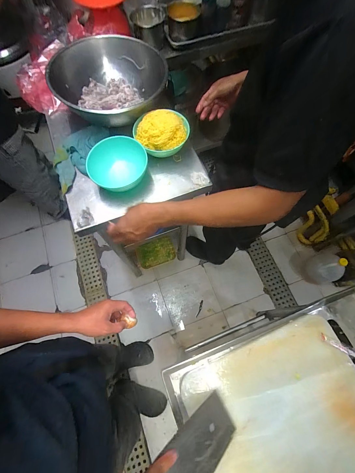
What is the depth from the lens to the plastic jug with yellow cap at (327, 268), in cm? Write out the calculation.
Edges: (300, 272), (348, 263)
Physical size parallel to the image plane ≈ 27.3 cm
Apparent size = sqrt((348 - 300)^2 + (272 - 263)^2) = 49 px
Focal length ≈ 220 px
Distance from the camera = focal length * physical size / apparent size = 220 * 27.3 / 49 = 122.6 cm
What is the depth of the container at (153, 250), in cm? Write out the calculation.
Edges: (137, 259), (174, 246)
Physical size parallel to the image plane ≈ 21.2 cm
Apparent size = sqrt((174 - 137)^2 + (259 - 246)^2) = 39 px
Distance from the camera = focal length * physical size / apparent size = 220 * 21.2 / 39 = 119.6 cm
